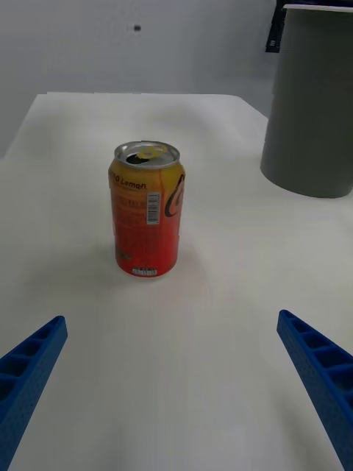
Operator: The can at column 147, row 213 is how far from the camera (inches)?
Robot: It's about 9.5 inches away.
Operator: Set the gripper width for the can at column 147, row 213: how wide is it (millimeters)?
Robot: I'd put it at 61 millimeters.
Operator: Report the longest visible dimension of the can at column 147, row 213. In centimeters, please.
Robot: Around 12.8 centimeters long.
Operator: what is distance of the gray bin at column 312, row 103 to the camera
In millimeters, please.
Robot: Its depth is about 381 millimeters.
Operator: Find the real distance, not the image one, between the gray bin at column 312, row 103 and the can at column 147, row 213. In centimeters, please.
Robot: My estimate is 29.6 centimeters.
